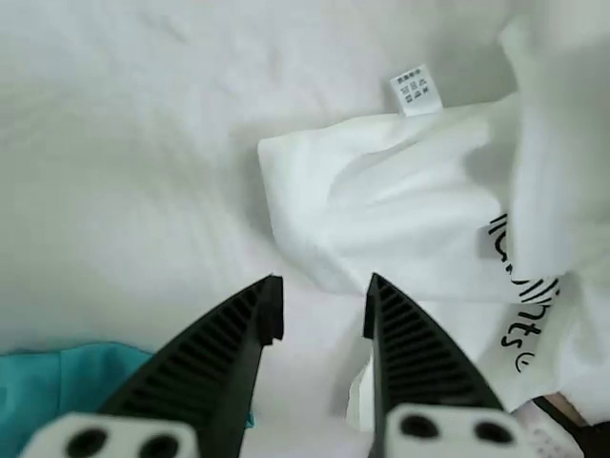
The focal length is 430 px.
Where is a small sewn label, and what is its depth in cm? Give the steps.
Pixel: (414, 88)
Edge pixels: (406, 72), (427, 113)
Apparent size = √((427 − 406)² + (113 − 72)²) = 46 px
Actual size ≈ 1.7 cm
Depth = focal length × actual size ÷ apparent size = 430 × 1.7 ÷ 46 = 15.9 cm
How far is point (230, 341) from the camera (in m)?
0.102
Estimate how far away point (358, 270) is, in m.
0.192
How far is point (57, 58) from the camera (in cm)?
14.6
